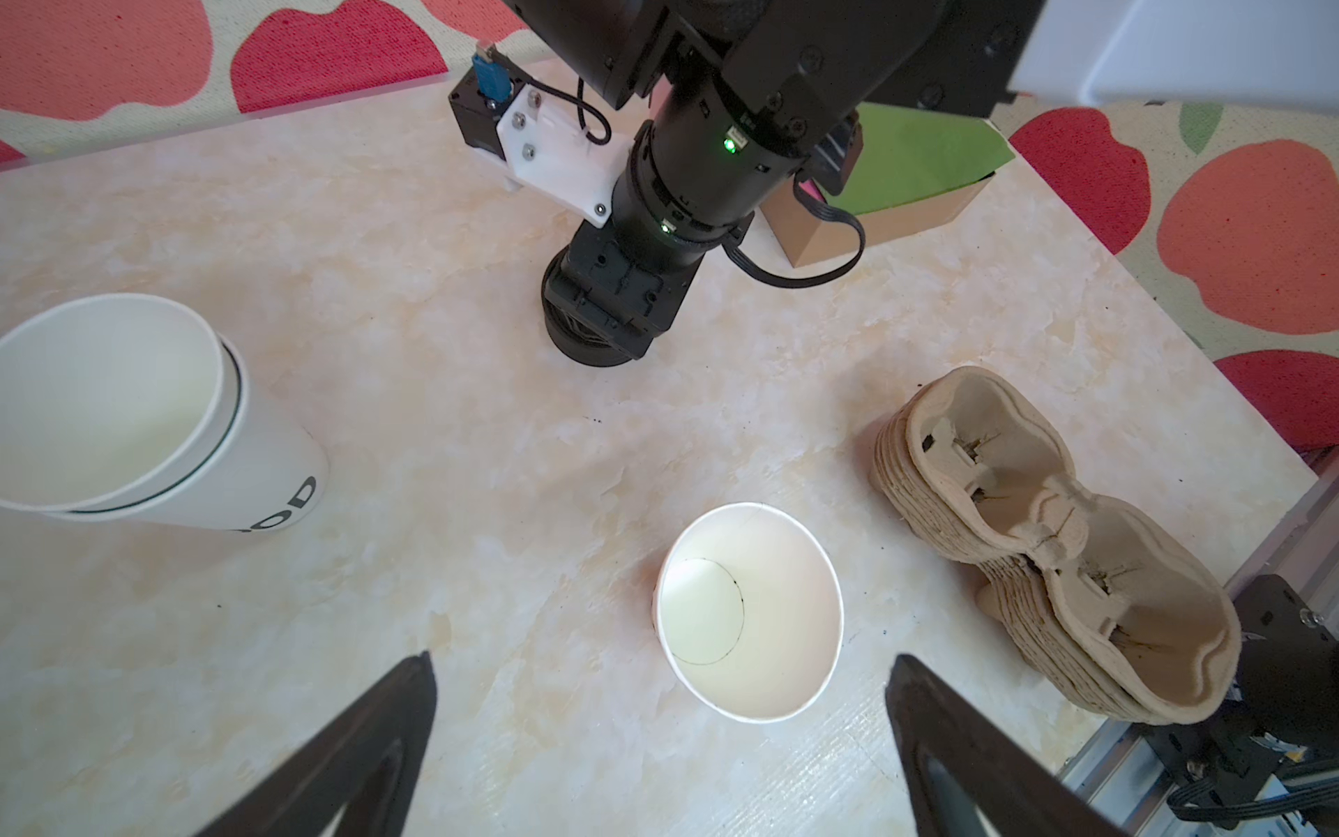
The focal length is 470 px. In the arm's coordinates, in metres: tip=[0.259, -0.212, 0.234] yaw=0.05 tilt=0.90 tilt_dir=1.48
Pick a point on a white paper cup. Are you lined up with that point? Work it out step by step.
White paper cup: pixel (118, 376)
Going straight down, the gripper lands at: (601, 646)
Offset right in the image ≈ -0.243 m
Offset up in the image ≈ 0.115 m
Image right, in the arm's axes = (cos(yaw), sin(yaw)) = (cos(0.05), sin(0.05)) = (0.999, 0.050)
Image up, in the arm's axes = (-sin(yaw), cos(yaw)) = (-0.050, 0.999)
Move = offset right · image right + offset up · image up = -0.243 · (0.999, 0.050) + 0.115 · (-0.050, 0.999) = (-0.249, 0.103) m
New position = tip + move = (0.259, -0.212) + (-0.249, 0.103) = (0.010, -0.109) m
Length of the move = √((-0.249)² + 0.103²) = 0.269 m
Lined up (within 0.02 m)? 0.269 ≥ 0.02, so no
